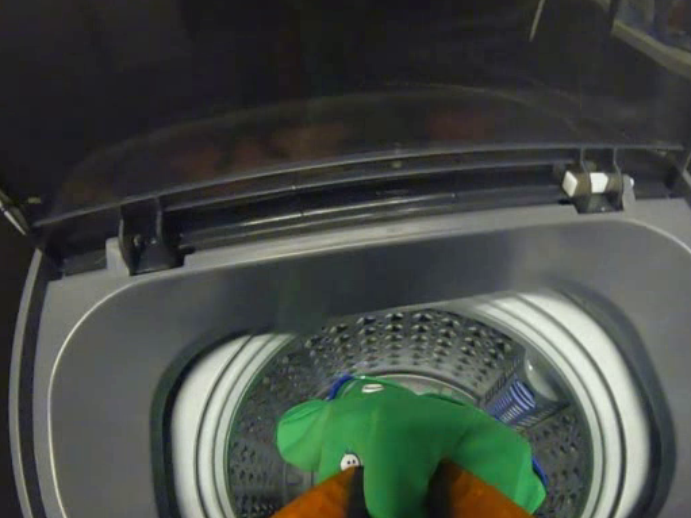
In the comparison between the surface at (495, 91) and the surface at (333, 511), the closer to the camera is the surface at (333, 511).
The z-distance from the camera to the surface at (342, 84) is 19 cm.
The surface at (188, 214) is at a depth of 24 cm.
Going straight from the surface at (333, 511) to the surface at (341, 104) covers 19 cm.
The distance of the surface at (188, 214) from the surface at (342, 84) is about 12 cm.
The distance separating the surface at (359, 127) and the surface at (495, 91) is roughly 7 cm.
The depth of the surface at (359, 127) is 21 cm.
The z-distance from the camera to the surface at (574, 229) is 21 cm.
